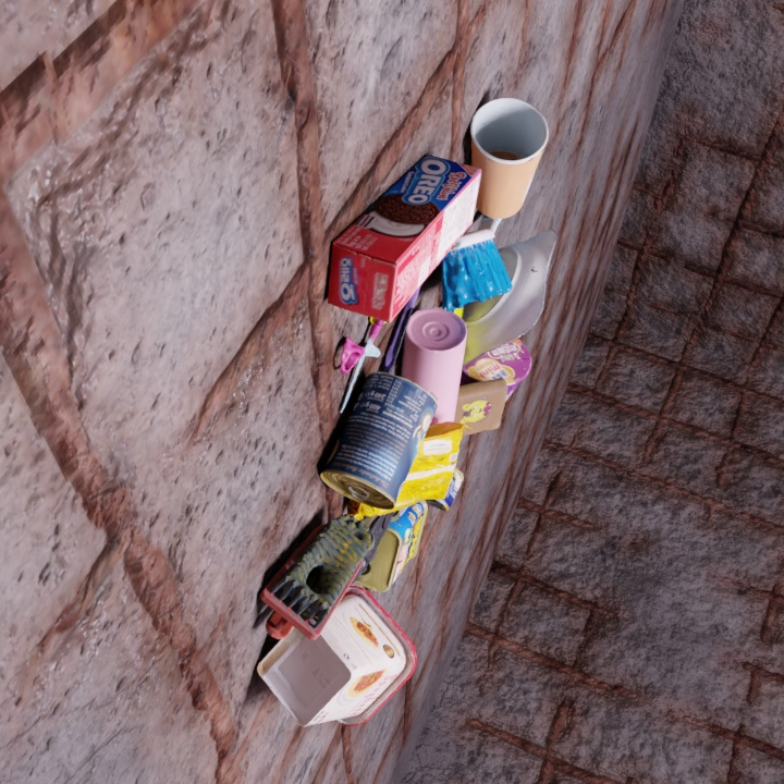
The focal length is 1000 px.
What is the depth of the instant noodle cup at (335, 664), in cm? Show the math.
Endpoints: (286, 709), (393, 620)
Actual size: about 13.6 cm
Apparent size = sqrt((393 - 286)^2 + (709 - 620)^2) = 139 px
Depth = focal length * actual size / apparent size = 1000 * 13.6 / 139 = 97.8 cm
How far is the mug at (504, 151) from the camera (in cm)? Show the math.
Endpoints: (509, 98), (509, 217)
Actual size: about 12.6 cm
Apparent size = 217 - 98 = 119 px
Depth = focal length * actual size / apparent size = 1000 * 12.6 / 119 = 105.9 cm
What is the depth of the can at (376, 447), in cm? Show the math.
Endpoints: (405, 378), (350, 499)
Actual size: about 12.5 cm
Apparent size = sqrt((405 - 350)^2 + (499 - 378)^2) = 133 px
Depth = focal length * actual size / apparent size = 1000 * 12.5 / 133 = 94.0 cm
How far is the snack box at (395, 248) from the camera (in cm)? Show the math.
Endpoints: (460, 163), (340, 308)
Actual size: about 15.5 cm
Apparent size = sqrt((460 - 340)^2 + (308 - 163)^2) = 188 px
Depth = focal length * actual size / apparent size = 1000 * 15.5 / 188 = 82.4 cm
